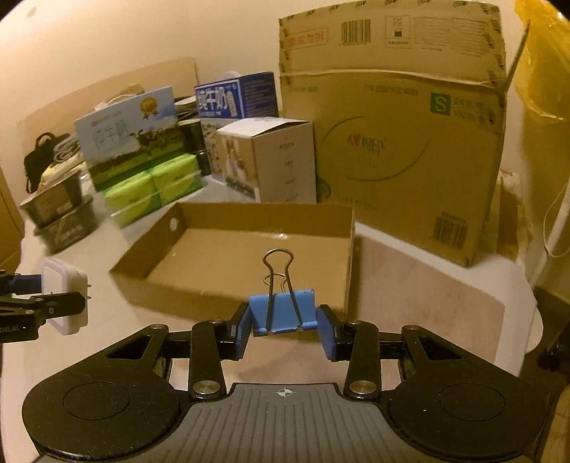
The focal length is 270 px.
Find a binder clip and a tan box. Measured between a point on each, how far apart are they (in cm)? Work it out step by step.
Binder clip: pixel (281, 312), depth ~ 13.9 cm
Tan box: pixel (266, 155), depth ~ 41.1 cm
Difference in the image plane ~ 18.4 cm
Depth difference = 41.1 - 13.9 = 27.2 cm
Distance = sqrt(difference in the image plane**2 + depth difference**2) = sqrt(18.4**2 + 27.2**2) = 32.8 cm
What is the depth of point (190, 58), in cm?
149.1
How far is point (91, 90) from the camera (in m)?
1.100
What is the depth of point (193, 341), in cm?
8.0
